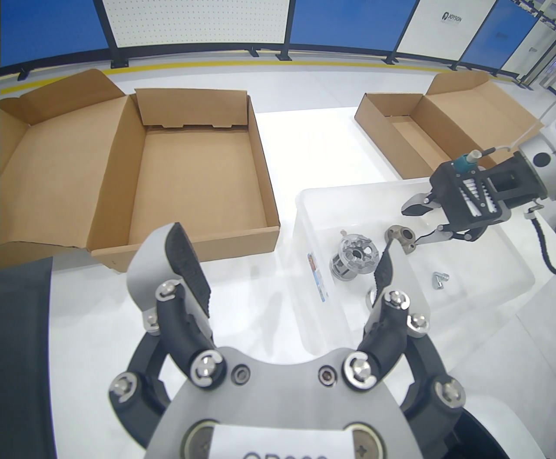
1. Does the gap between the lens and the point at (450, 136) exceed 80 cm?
nope
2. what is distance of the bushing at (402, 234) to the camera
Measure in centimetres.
34.4 cm
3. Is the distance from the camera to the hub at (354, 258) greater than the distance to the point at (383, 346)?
yep
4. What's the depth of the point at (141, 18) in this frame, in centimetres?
112.7 cm
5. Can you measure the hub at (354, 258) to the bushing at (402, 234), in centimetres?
13.6 cm
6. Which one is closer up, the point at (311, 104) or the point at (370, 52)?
the point at (311, 104)
